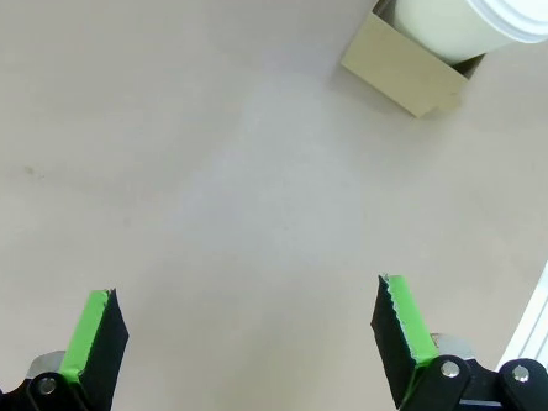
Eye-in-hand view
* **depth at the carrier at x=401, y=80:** 0.324 m
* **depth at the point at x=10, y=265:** 0.323 m
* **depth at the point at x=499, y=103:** 0.377 m
